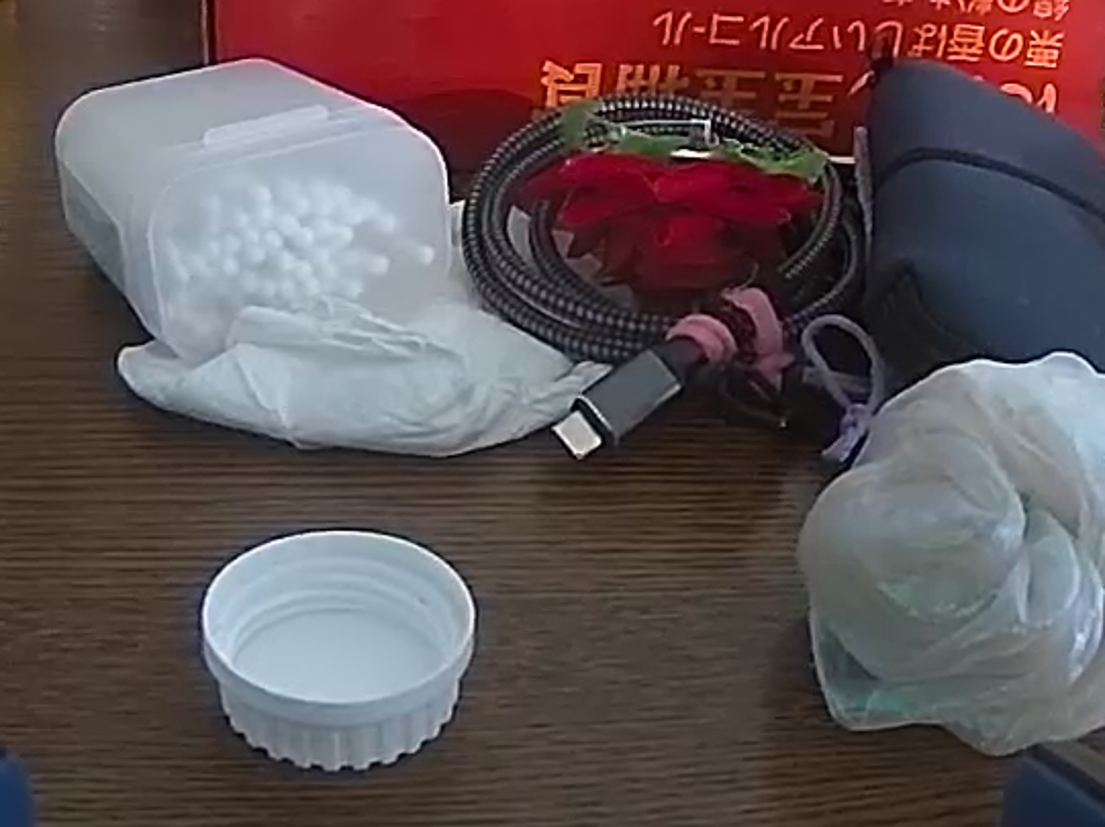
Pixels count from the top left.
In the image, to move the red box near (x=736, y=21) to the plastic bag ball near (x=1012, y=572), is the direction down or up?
Down

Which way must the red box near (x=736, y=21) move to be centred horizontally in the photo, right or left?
Left

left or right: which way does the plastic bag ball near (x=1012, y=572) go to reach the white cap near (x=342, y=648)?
Left

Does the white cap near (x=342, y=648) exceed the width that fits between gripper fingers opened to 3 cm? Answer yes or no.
Yes

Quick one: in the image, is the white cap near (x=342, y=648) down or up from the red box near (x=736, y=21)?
Down

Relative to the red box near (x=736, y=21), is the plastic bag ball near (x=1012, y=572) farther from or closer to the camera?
Closer

